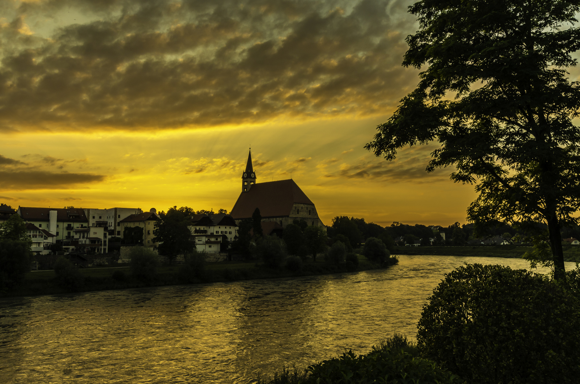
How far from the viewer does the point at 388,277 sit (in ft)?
176

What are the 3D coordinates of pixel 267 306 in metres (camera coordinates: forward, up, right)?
(31.20, -9.33, -1.86)

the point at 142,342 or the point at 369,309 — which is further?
the point at 369,309

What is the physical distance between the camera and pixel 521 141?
1024 cm

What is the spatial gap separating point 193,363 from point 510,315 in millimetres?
13326

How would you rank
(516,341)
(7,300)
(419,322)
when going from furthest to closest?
(7,300), (419,322), (516,341)

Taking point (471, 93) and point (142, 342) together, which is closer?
point (471, 93)

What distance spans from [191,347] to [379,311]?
1407cm

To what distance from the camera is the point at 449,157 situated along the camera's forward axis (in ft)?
37.4

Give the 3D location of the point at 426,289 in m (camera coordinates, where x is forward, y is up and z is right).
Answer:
(39.69, -10.10, 14.14)

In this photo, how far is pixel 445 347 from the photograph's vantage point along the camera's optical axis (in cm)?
680

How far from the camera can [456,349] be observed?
21.5 ft

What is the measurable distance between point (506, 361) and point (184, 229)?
6515cm

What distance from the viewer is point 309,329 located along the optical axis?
2212cm

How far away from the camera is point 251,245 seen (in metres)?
75.0

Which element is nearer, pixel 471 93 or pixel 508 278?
pixel 508 278

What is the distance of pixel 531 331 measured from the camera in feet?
19.8

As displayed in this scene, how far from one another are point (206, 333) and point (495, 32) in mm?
19707

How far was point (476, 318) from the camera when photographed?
6.41 m

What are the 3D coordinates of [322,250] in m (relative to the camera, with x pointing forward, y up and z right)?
(78.12, -12.03, 6.61)

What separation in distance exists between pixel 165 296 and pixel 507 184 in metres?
34.9

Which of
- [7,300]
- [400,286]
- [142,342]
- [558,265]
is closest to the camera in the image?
[558,265]

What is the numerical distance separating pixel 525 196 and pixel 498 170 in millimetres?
1927
